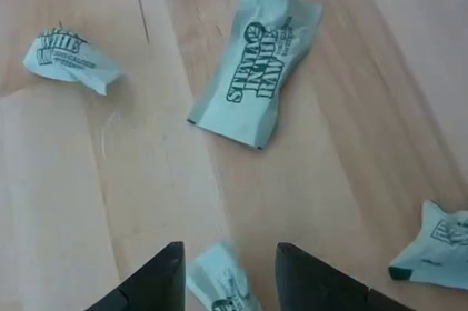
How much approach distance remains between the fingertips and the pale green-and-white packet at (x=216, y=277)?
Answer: Estimated 0.4 inches.
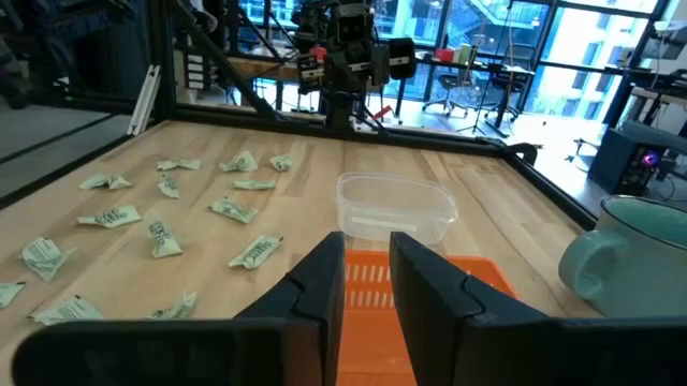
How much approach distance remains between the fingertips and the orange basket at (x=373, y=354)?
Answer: Estimated 4.2 inches.
